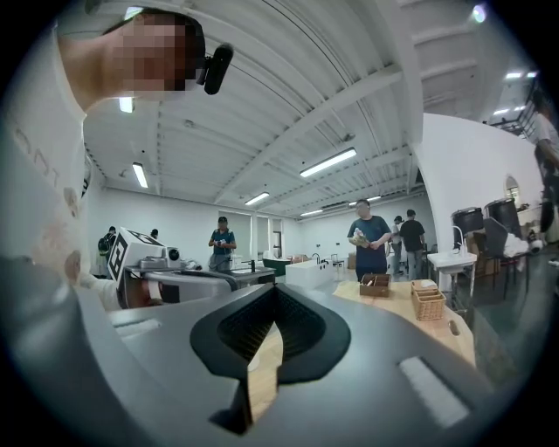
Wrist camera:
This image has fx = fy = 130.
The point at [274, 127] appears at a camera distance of 1.8m.
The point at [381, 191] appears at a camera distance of 4.0m.
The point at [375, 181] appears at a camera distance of 3.4m.
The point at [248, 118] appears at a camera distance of 1.6m.
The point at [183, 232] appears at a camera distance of 3.9m.
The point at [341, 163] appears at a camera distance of 2.8m.
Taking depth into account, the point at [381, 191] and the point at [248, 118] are 4.8m apart.
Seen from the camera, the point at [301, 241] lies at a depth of 6.1m.
